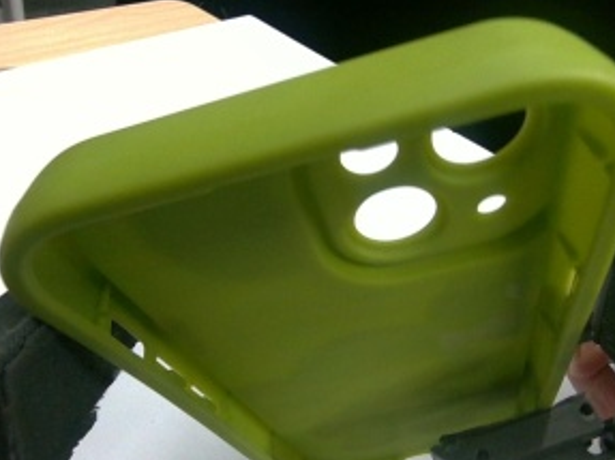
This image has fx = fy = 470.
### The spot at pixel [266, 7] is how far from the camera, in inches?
About 47.7 inches.

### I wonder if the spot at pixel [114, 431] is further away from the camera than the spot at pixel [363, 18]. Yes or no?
No.

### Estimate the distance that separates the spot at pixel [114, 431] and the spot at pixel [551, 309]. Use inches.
About 6.2 inches.

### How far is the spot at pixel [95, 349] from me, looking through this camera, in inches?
About 2.7 inches.

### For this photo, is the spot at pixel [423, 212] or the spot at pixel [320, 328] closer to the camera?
The spot at pixel [320, 328].

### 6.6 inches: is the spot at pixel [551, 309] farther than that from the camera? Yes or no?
No.

